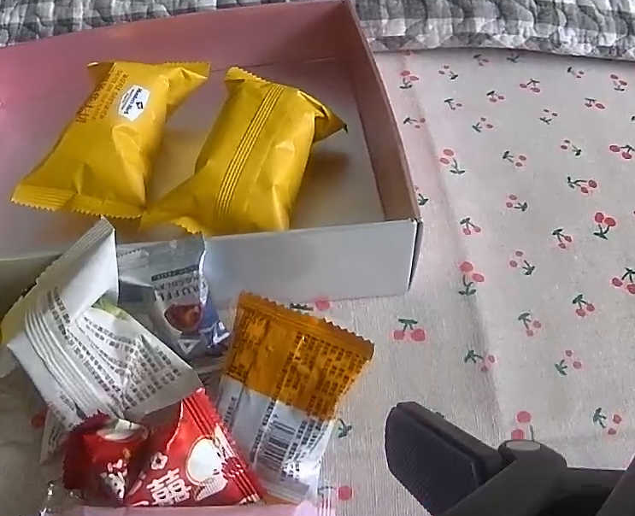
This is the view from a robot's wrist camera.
The camera's distance to the point at (373, 506) comes out to 22 cm.
From where the picture was taken, the point at (516, 219) is about 31 cm away.
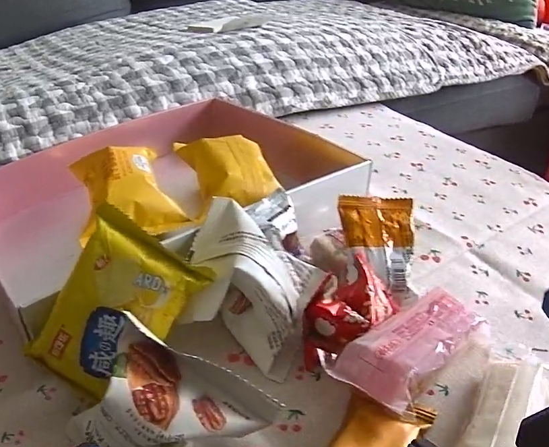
The camera's distance to the point at (516, 412) comes out to 19 cm.
From where the picture was taken, the point at (360, 377) is about 21 cm away.
